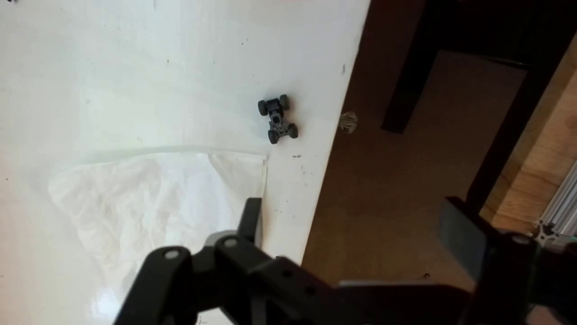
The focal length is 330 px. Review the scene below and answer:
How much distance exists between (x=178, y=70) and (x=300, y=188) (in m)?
0.15

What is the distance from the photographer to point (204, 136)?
0.964ft

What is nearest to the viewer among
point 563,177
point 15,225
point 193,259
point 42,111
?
point 193,259

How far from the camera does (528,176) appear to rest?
0.37m

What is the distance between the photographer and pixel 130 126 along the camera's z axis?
294 millimetres

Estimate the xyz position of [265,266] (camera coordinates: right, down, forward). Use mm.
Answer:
(-7, 29, 96)

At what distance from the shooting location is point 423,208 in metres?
1.14

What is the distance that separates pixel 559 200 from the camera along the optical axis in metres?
0.36

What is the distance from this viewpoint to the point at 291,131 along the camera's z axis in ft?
0.91

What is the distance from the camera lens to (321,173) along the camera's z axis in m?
0.30

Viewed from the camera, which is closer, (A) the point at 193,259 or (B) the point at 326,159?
(A) the point at 193,259

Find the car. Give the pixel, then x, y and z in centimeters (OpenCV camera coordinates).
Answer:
[278,119], at (-1.0, -3.8, 27.2)

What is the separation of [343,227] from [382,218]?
138mm

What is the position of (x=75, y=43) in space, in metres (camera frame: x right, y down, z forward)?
(-0.176, -0.099, 0.270)

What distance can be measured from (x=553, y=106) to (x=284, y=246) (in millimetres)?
326

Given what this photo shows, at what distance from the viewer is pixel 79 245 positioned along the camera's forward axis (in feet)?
1.14

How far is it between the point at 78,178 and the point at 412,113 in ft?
3.01

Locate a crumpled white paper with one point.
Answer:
(144, 203)

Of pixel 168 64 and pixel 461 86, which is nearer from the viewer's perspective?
pixel 168 64
